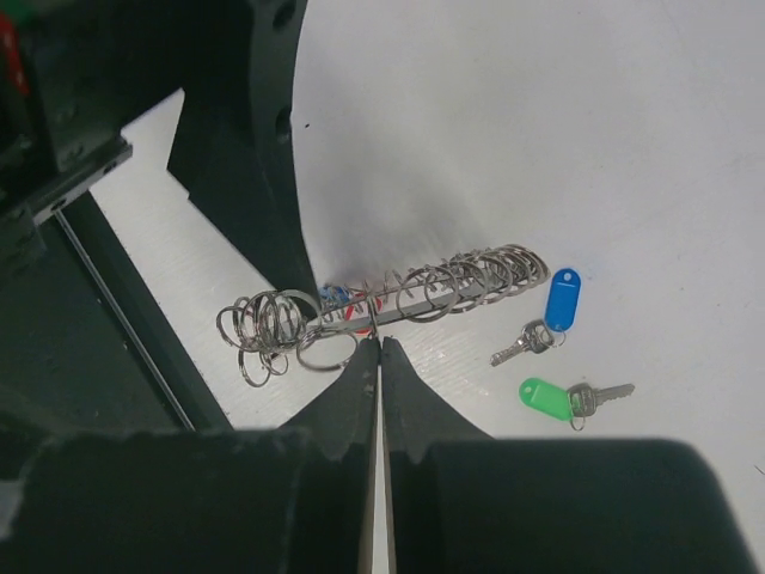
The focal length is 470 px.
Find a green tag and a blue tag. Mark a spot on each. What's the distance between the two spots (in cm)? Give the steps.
Green tag: at (540, 395), depth: about 36.1 cm
Blue tag: at (564, 292), depth: about 35.4 cm
Gap in the image plane: about 8.1 cm
Depth gap = 36.1 - 35.4 = 0.7 cm
Distance = sqrt(gap in the image plane^2 + depth gap^2) = sqrt(8.1^2 + 0.7^2) = 8.1 cm
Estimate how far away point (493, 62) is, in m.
0.34
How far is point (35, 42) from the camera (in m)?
0.07
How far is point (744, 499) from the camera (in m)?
0.37
